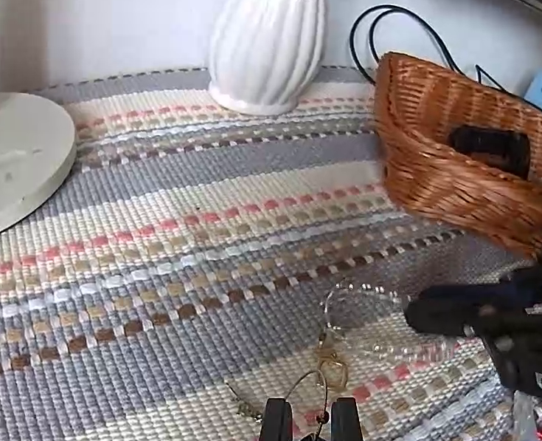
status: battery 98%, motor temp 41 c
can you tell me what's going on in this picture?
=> a dark gripper is reaching in from the right, near a clear beaded loop lying on a striped woven cloth. a ribbed white vase stands at the back, with a wicker basket holding something black on the right and part of a round white object on the left. there's also some thin wire or jewellery by the small jaws at the bottom.
Looking at this photo, what's the depth of the spot at (279, 183) in millimeters?
=> 290
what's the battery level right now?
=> the battery is at 98%.
Which one is farther, camera-wise: the spot at (47, 118) or the striped cloth @ (66, 349)?
=> spot at (47, 118)
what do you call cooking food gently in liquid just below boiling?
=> simmering
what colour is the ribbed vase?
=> white
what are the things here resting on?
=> a striped woven cloth
